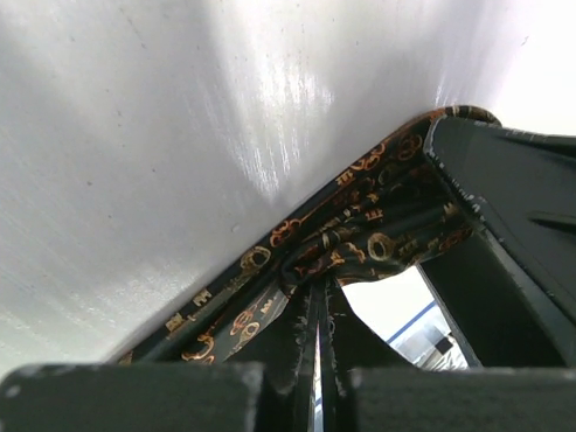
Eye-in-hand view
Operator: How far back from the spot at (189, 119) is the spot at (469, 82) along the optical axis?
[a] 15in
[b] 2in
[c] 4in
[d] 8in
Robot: b
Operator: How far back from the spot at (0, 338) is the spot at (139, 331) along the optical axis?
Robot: 1in
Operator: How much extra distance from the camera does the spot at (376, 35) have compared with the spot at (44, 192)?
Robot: 1in
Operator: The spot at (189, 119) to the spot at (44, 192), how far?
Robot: 1in
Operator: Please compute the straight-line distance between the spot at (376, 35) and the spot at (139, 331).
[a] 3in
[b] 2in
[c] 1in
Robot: a
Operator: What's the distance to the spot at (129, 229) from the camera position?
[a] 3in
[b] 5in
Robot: a
